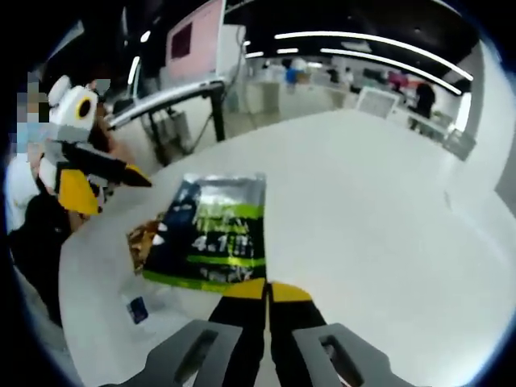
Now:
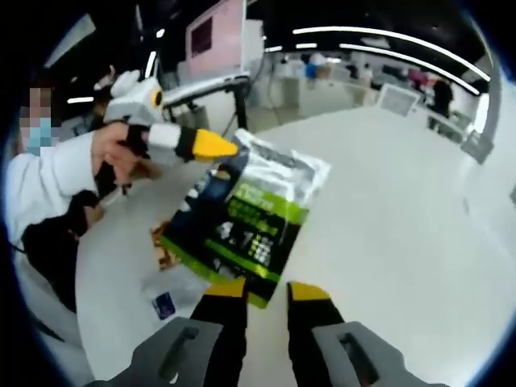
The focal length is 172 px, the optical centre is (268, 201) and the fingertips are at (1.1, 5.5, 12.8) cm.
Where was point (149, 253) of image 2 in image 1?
[125, 257]
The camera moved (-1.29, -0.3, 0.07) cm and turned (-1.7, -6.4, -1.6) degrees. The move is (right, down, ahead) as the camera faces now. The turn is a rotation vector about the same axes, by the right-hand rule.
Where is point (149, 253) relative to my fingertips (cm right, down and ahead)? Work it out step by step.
Match in image 1: (125, 257)
Lens distortion: too large to triangulate
Depth by eye ≈ 15.0 cm
Right of the camera ≈ -13.1 cm
Down from the camera ≈ 5.7 cm
Offset = (right, down, depth) - fingertips = (-13.1, 5.7, 15.0) - (1.1, 5.5, 12.8) = (-14.2, 0.2, 2.2) cm
Would the fingertips close on that exact spot? no
